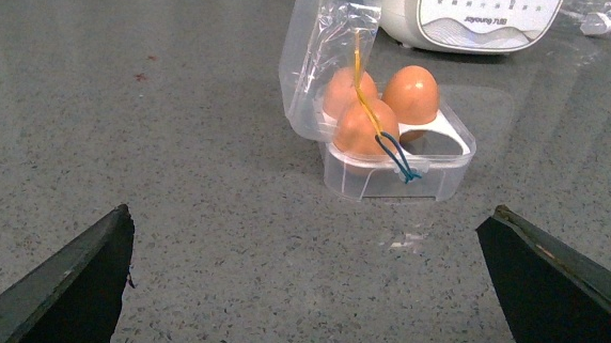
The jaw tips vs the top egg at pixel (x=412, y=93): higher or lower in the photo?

lower

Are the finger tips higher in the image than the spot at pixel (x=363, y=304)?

yes

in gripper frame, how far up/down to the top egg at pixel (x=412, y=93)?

5.6 centimetres down

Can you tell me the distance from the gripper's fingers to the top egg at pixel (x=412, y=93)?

22.0 centimetres

